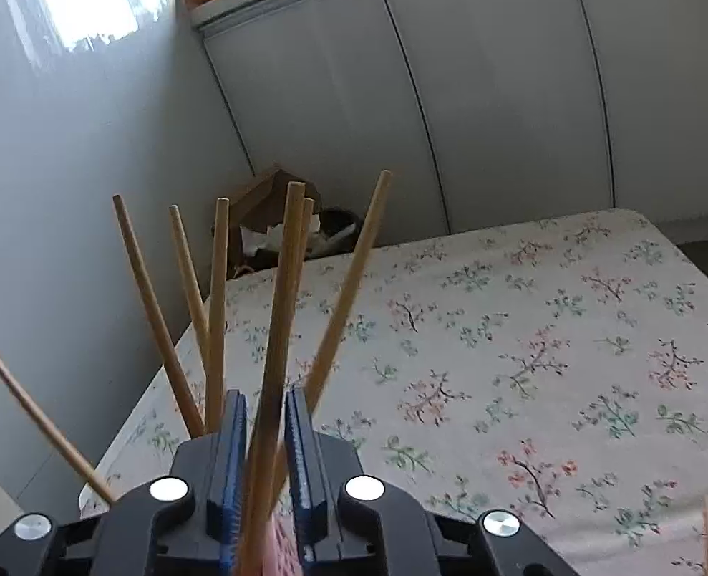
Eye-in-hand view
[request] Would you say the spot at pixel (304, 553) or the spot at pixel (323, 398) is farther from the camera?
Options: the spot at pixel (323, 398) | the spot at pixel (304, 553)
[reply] the spot at pixel (323, 398)
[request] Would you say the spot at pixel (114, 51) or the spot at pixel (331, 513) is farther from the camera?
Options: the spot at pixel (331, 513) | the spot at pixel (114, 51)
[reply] the spot at pixel (114, 51)
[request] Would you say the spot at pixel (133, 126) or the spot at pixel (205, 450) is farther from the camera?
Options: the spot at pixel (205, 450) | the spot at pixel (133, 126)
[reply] the spot at pixel (133, 126)
